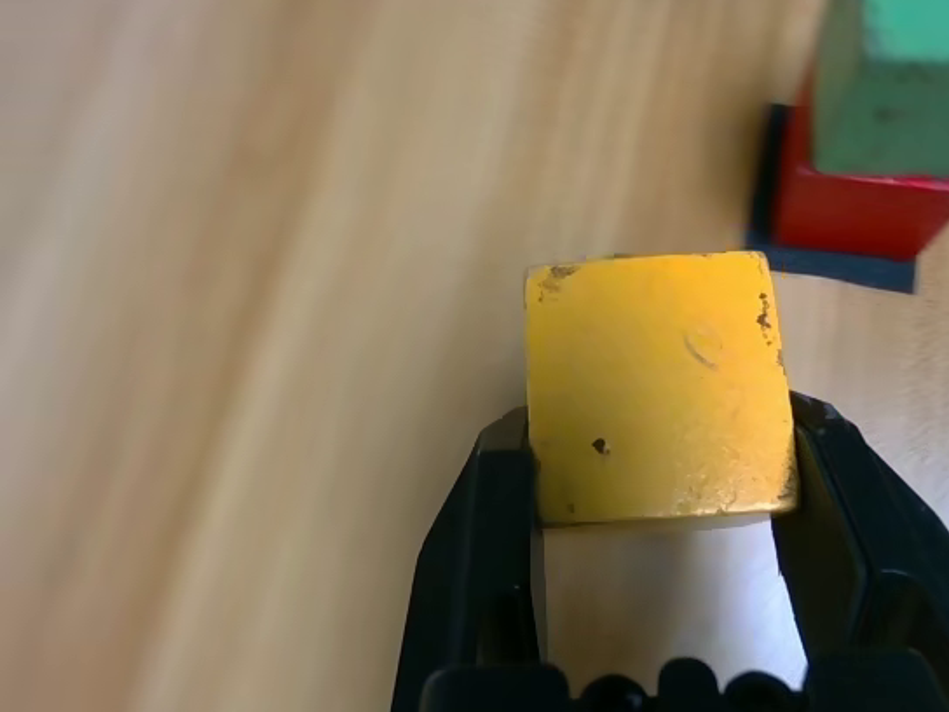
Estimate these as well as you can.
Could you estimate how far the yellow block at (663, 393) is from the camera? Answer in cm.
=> ~10.8 centimeters
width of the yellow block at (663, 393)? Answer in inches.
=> ~1.6 inches
